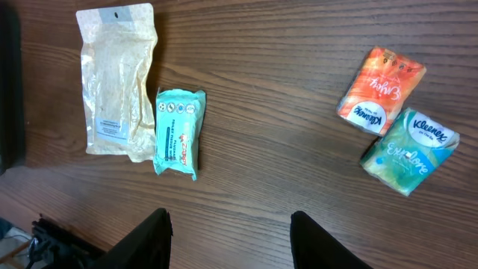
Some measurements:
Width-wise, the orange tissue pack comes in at 49 millimetres.
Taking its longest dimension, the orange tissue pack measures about 77 millimetres.
